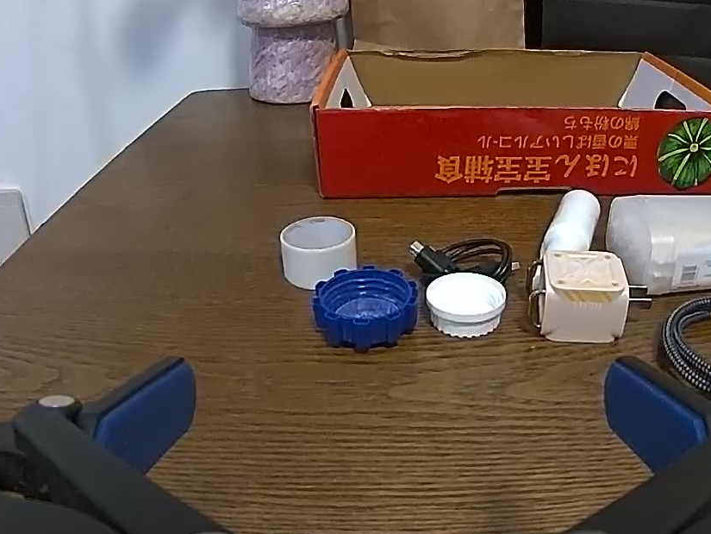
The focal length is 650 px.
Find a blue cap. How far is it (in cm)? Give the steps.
Pixel: (369, 306)
Opposite edges: (314, 317), (417, 299)
Size in the image = sqrt((417 - 314)^2 + (317 - 299)^2) = 105 px
Physical size ≈ 5.2 cm
Depth = focal length * physical size / size in the image = 650 * 5.2 / 105 = 32.2 cm
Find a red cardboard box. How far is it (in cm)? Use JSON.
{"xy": [402, 123], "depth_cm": 45.2}
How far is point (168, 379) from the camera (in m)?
0.125
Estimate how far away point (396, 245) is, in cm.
41.4
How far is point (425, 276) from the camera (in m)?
0.378
